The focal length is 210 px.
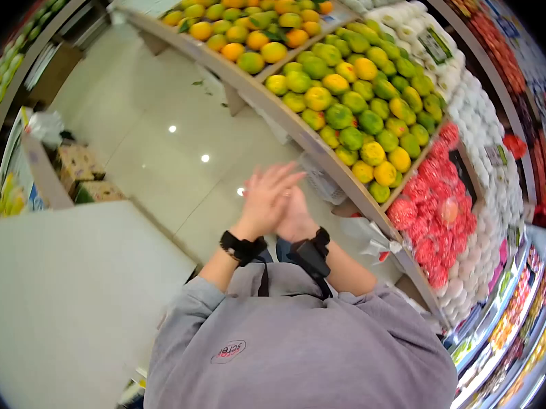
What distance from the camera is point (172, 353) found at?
0.201 metres

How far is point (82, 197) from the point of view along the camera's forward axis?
32.23 inches

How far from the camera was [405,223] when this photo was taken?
60.2 centimetres

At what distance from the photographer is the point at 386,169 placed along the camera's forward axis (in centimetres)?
57.3

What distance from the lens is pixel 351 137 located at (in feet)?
1.804

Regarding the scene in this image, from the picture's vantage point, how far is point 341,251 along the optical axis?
0.336 m

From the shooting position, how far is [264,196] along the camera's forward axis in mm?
371

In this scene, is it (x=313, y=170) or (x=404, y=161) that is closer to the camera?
(x=404, y=161)

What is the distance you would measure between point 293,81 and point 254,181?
1.153ft

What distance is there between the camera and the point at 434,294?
0.687m

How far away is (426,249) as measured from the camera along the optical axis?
0.616 meters

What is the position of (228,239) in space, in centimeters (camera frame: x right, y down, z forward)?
(-7.9, 6.2, 36.0)

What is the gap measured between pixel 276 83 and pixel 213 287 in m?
0.575

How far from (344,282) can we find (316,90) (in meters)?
0.502

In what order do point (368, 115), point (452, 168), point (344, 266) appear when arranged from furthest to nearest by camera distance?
point (452, 168) > point (368, 115) > point (344, 266)

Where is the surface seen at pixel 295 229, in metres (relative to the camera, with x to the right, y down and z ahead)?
(0.036, 0.040, 0.335)

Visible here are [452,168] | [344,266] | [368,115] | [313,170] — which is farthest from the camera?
[313,170]

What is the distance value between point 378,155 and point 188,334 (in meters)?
0.634

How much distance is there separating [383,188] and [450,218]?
1.052 ft

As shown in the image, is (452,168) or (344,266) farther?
(452,168)

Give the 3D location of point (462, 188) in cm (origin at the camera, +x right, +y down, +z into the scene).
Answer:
(80.7, -8.8, 61.8)

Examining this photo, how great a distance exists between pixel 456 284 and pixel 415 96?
871 millimetres
